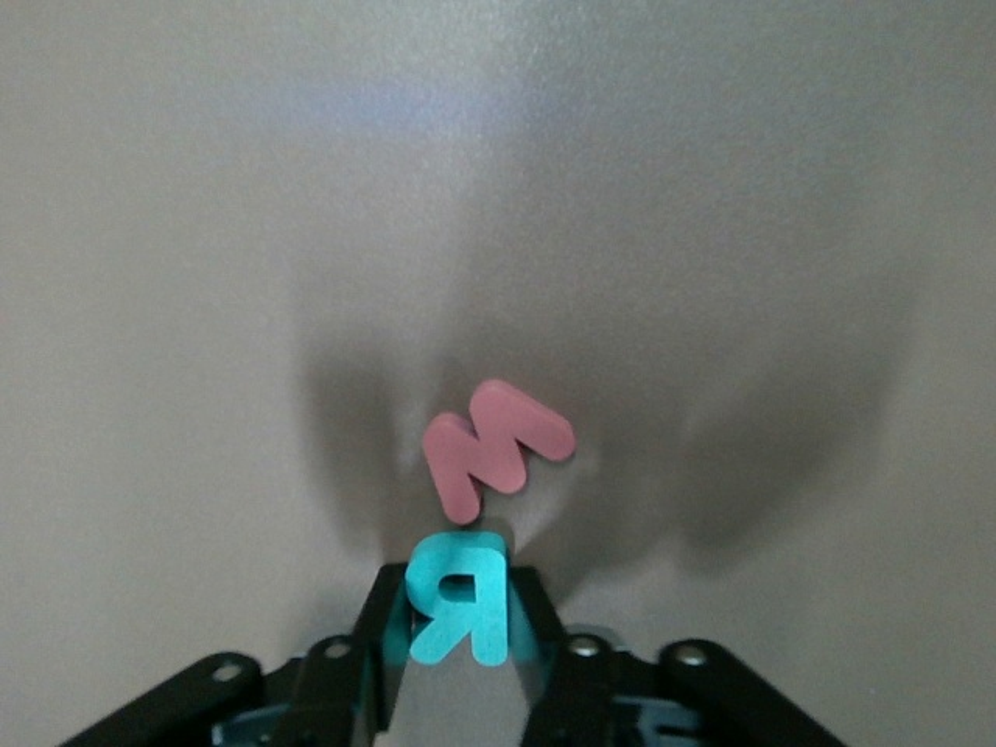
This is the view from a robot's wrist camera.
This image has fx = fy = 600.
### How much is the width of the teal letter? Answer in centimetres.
About 2.3 cm.

